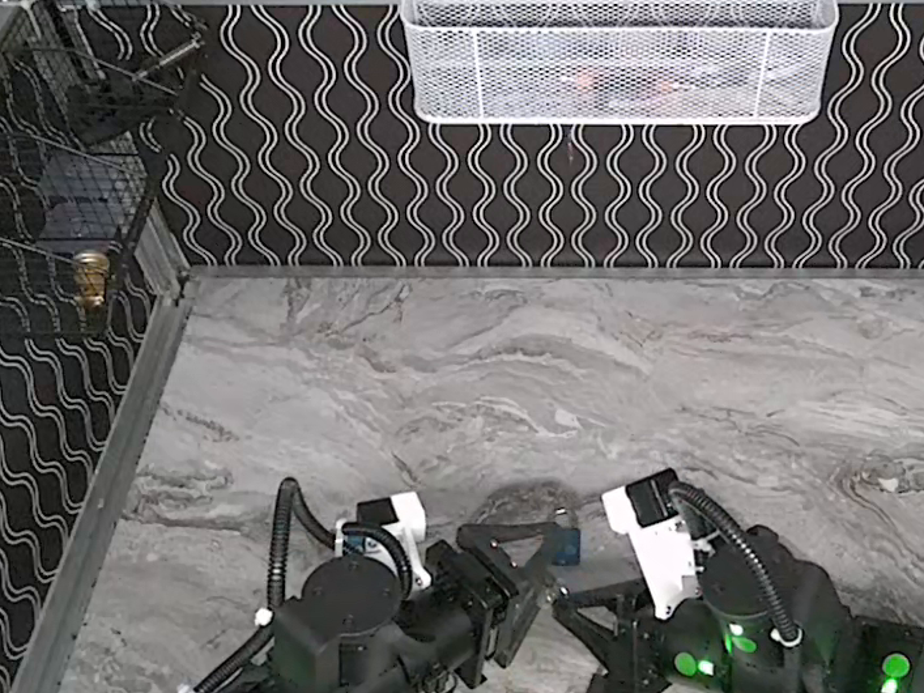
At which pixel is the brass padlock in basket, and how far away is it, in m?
(88, 266), 0.818 m
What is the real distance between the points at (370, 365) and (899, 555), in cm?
61.7
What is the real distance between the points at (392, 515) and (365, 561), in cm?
13.0
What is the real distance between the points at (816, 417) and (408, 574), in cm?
58.8
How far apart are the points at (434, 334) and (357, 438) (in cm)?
16.7
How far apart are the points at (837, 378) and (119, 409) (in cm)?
83.9
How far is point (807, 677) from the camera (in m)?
0.558
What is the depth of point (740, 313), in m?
1.185
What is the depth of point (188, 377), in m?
1.134
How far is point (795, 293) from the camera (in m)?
1.215
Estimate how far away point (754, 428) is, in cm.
108.0
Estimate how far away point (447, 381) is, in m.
1.123
